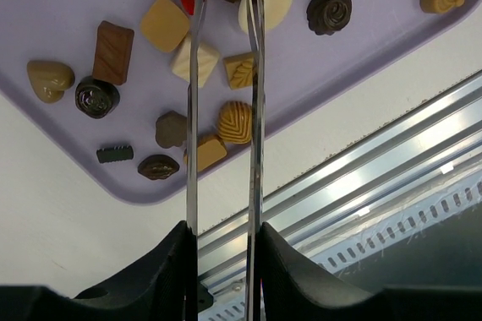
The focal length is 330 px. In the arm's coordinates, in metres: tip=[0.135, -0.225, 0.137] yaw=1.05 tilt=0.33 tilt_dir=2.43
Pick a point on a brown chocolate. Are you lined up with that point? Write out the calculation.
Brown chocolate: pixel (114, 39)
Where the gripper would land: (214, 134)
Error right in the image: about -0.060 m
Error up in the image: about 0.065 m
Image right, in the arm's axes = (cos(yaw), sin(yaw)) = (cos(1.05), sin(1.05)) = (0.498, 0.867)
Image up, in the arm's axes = (-sin(yaw), cos(yaw)) = (-0.867, 0.498)
Move = error right * image right + error up * image up = -0.060 * (0.498, 0.867) + 0.065 * (-0.867, 0.498) = (-0.086, -0.020) m
New position = tip + move = (0.135, -0.225) + (-0.086, -0.020) = (0.049, -0.245) m
Distance to move = sqrt((-0.086)^2 + (-0.020)^2) = 0.088 m
Lined up (within 0.02 m)? 0.088 >= 0.02, so no
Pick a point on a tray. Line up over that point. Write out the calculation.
Tray: pixel (13, 24)
Where the gripper would land: (214, 134)
Error right in the image: about -0.124 m
Error up in the image: about 0.072 m
Image right, in the arm's axes = (cos(yaw), sin(yaw)) = (cos(1.05), sin(1.05)) = (0.498, 0.867)
Image up, in the arm's axes = (-sin(yaw), cos(yaw)) = (-0.867, 0.498)
Move = error right * image right + error up * image up = -0.124 * (0.498, 0.867) + 0.072 * (-0.867, 0.498) = (-0.124, -0.072) m
New position = tip + move = (0.135, -0.225) + (-0.124, -0.072) = (0.011, -0.297) m
Distance to move = sqrt((-0.124)^2 + (-0.072)^2) = 0.143 m
Lined up before moving (within 0.02 m)? 0.143 >= 0.02, so no
